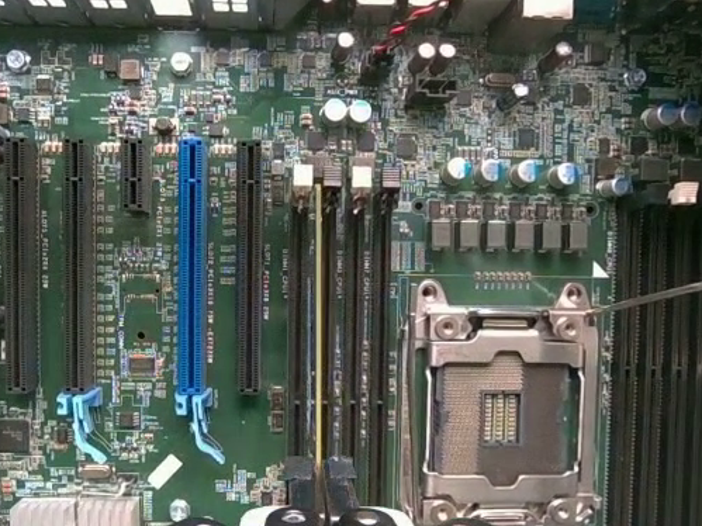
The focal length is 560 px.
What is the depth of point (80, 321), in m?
0.199
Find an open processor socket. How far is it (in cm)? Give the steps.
Position in the image: (497, 407)
Edge pixels: (426, 414), (597, 412)
Span in the image = sqrt((597 - 426)^2 + (414 - 412)^2) = 171 px
Actual span: about 6.8 cm
Depth = focal length * actual span / span in the image = 560 * 6.8 / 171 = 22.3 cm
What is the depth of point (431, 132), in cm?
20.8
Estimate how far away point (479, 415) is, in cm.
21.0
